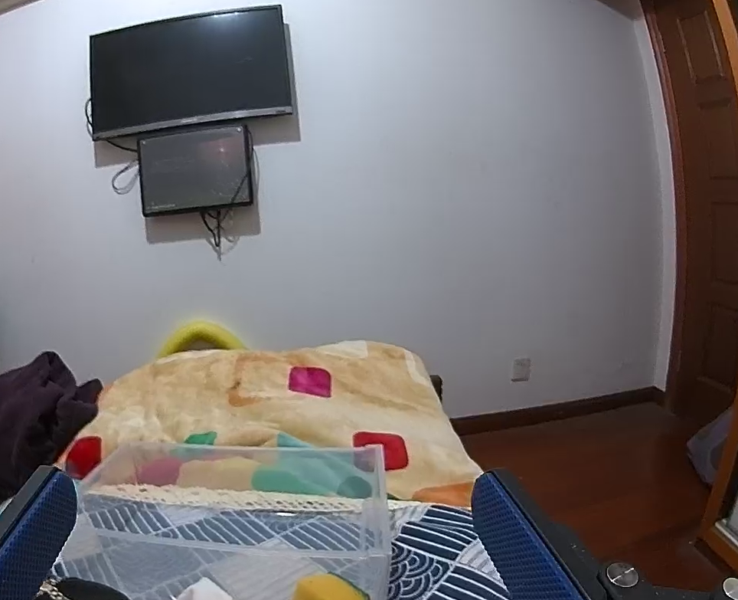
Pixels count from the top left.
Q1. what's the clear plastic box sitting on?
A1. the clear box is on a blue and white patterned cloth.

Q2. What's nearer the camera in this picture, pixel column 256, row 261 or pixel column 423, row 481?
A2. Pixel column 423, row 481 is in front.

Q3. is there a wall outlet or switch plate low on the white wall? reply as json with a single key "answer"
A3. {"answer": "yes"}

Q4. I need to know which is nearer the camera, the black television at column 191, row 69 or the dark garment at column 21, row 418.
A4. It's the dark garment.

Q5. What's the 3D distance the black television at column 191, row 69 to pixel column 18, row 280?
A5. About 1.04 m.

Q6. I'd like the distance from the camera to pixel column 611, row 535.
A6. Close to 1.17 m.

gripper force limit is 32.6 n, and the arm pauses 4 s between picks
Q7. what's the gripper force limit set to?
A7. 32.6 n

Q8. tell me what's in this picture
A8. a bedroom seen from a gripper, with a clear plastic box on a bed, a colourful blanket behind it and two dark screens on a white wall.

